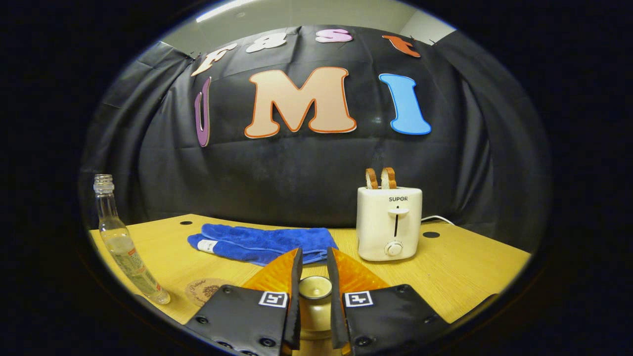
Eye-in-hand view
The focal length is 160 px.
Input: Does the teacup lid at [315, 291] or the white toaster at [389, 223] sit farther from the camera?
Output: The white toaster.
Input: Taking 20 cm as the threshold, is the surface at [254, 232] beyond it from the camera?
Output: Yes.
Input: Tell me how far into the scene the blue towel at [261, 243] sits, measured from the camera.
Output: Approximately 34.1 cm.
